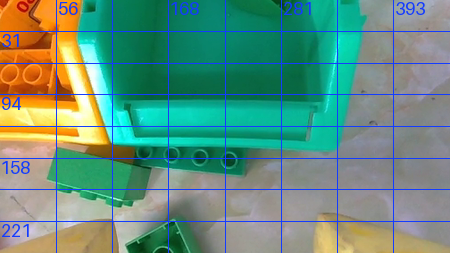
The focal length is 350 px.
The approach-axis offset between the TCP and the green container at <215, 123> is 8.4 centimeters.
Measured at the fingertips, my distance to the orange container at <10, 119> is 15.4 centimeters.
